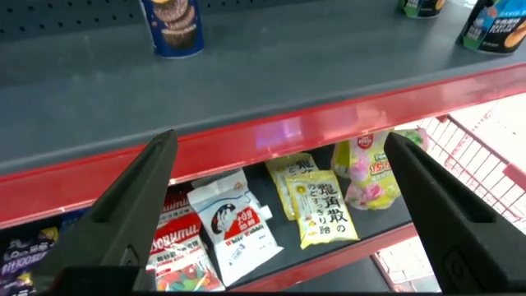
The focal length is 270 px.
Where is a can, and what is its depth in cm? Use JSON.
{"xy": [173, 16], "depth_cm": 30.0}
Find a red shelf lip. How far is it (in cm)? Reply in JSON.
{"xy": [50, 190], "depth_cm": 21.1}
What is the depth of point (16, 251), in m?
0.568
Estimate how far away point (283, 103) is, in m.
0.255
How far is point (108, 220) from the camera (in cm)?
8.0
